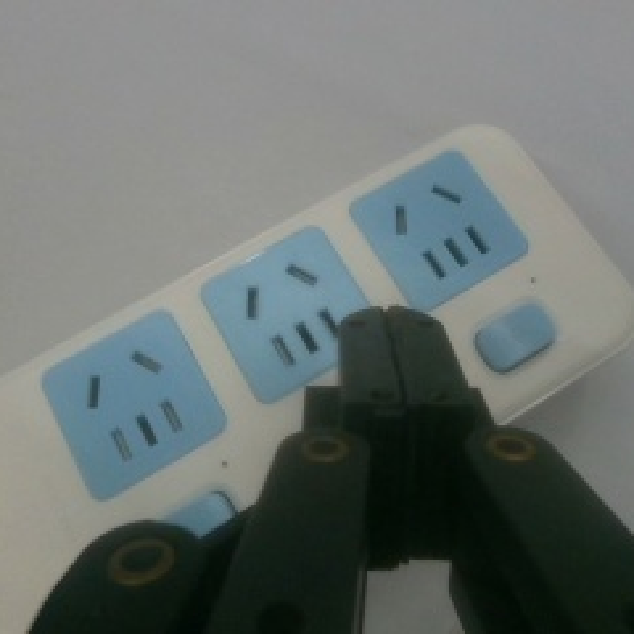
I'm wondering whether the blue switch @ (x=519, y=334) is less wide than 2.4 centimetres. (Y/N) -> Y
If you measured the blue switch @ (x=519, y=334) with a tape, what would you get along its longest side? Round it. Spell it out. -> two centimetres
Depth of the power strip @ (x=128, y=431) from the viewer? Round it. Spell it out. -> thirteen centimetres
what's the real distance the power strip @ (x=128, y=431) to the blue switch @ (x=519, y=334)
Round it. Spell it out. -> nine centimetres
